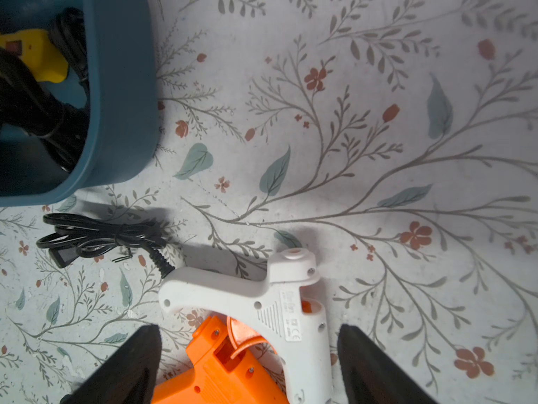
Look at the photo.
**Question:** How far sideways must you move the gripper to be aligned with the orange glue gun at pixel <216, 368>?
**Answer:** 0.9 in to the left to line up with the orange glue gun at pixel <216, 368>.

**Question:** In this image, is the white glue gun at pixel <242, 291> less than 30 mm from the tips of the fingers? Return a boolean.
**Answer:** false

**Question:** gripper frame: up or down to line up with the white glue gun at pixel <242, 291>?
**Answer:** In the gripper's own frame, pointing straight at the white glue gun at pixel <242, 291> requires the gripper to move down.

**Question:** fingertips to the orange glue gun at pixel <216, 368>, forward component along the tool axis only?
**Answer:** Around 1.4 in forward.

